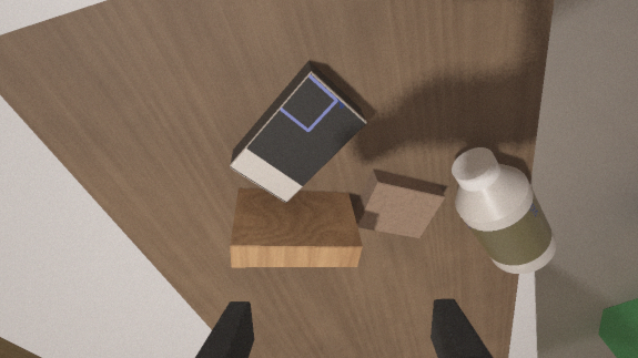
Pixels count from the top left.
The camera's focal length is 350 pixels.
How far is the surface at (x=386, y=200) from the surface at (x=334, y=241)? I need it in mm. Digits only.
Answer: 59
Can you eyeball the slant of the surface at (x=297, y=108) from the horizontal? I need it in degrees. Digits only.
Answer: 0
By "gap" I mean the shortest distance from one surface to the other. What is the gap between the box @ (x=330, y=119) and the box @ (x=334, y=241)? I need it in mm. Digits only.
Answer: 6
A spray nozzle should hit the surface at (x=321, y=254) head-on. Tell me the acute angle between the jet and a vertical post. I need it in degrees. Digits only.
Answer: 0
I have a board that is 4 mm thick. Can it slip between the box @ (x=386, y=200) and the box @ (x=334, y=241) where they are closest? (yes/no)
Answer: Yes.
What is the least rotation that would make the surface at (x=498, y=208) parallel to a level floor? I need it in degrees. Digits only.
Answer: 33
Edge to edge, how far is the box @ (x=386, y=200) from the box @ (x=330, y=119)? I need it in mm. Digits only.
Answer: 43
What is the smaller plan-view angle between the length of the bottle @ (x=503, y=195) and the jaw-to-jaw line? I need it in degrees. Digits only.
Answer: 54
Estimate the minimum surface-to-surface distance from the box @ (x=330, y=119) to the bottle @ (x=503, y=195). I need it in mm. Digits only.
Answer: 78
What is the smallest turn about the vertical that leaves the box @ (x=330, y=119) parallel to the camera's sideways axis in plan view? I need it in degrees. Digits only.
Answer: 48
